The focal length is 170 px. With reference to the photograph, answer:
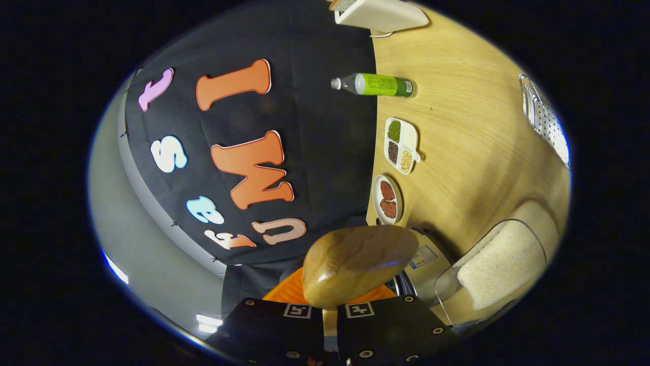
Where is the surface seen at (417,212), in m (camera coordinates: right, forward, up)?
(0.279, 0.433, -0.091)

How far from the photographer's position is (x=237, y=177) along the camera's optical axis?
2.018 feet

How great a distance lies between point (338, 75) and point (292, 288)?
618 millimetres

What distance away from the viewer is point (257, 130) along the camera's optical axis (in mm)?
522

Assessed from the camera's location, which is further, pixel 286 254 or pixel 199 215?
pixel 286 254

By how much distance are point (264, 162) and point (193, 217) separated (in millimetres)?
617

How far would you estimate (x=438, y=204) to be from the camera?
1.083ft

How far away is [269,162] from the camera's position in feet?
2.00

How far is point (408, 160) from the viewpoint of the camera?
0.40 m

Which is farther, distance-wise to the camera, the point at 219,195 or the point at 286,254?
the point at 286,254

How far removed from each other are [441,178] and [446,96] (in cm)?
20.8

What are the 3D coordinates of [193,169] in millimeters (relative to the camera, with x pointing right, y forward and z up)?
(-598, 544, 84)

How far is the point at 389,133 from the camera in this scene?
1.535 ft

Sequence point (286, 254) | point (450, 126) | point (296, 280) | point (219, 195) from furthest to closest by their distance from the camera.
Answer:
point (286, 254) → point (219, 195) → point (450, 126) → point (296, 280)

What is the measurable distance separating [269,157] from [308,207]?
1.124 ft

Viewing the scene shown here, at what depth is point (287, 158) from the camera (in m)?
0.62

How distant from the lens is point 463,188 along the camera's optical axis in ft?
0.78

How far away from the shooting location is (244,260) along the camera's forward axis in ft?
3.23

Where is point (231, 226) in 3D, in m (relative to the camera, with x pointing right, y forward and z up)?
(-0.532, 0.780, -0.259)

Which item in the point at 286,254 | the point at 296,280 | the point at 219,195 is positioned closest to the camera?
the point at 296,280

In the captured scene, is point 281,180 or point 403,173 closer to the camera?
point 403,173

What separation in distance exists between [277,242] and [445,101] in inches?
41.34

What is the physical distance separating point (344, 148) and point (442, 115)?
1.402ft
